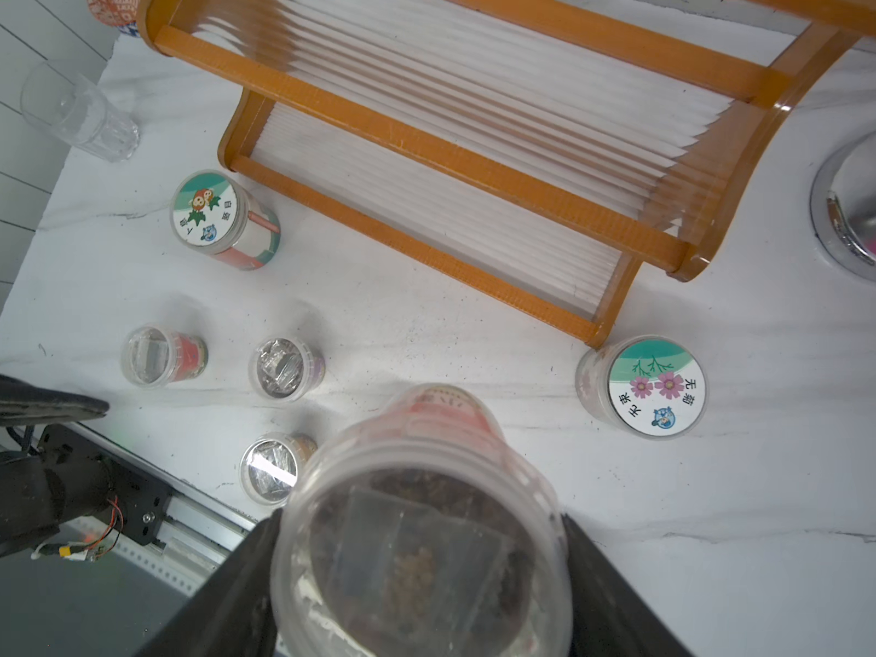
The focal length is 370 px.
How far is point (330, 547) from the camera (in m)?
0.07
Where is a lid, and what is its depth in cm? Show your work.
Position in the image: (656, 381)
Endpoints: (628, 425), (686, 350)
Size in pixels = √((686 - 628)² + (425 - 350)²) = 95 px
True size ≈ 7.7 cm
Depth = focal length × true size / size in pixels = 370 × 7.7 / 95 = 30.0 cm
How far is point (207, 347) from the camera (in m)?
0.47
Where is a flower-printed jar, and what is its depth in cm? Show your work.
Position in the image: (221, 222)
Endpoints: (205, 253), (245, 190)
Size in pixels = √((245 - 205)² + (253 - 190)²) = 75 px
True size ≈ 7.6 cm
Depth = focal length × true size / size in pixels = 370 × 7.6 / 75 = 37.5 cm
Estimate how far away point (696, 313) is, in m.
0.39
